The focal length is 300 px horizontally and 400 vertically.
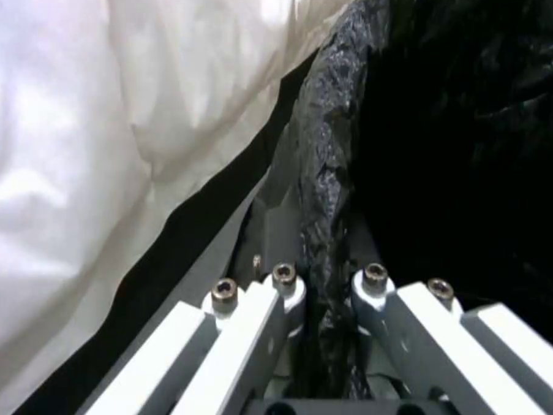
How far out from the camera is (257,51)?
33.9cm

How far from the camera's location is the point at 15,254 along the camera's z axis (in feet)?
0.588

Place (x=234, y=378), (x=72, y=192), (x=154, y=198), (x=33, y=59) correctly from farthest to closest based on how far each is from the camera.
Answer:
(x=154, y=198), (x=72, y=192), (x=33, y=59), (x=234, y=378)

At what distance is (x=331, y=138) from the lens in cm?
10.7

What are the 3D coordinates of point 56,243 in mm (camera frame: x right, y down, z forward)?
(-145, 18, 198)

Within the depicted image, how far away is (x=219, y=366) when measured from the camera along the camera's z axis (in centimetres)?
6.6

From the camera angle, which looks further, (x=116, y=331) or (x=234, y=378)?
(x=116, y=331)

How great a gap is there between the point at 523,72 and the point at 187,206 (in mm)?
321

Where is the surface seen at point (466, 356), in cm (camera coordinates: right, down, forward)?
(4.0, 2.4, 6.2)

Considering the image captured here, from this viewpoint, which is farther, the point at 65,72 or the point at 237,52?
the point at 237,52

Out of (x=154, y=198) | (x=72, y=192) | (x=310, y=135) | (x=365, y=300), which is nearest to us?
(x=365, y=300)

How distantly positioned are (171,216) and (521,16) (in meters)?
0.323

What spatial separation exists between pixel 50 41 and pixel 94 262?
0.379 ft

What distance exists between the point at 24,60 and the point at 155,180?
124mm

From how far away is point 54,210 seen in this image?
0.639 ft

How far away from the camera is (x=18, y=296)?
18.3 cm

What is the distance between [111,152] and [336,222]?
0.637ft

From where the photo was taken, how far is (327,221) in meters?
0.098

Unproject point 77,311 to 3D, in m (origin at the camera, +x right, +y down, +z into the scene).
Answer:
(-0.151, 0.059, 0.230)

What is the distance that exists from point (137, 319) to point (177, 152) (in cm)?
14.9

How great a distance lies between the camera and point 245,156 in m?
0.460

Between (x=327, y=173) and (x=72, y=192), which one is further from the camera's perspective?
(x=72, y=192)

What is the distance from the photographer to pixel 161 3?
0.238 metres
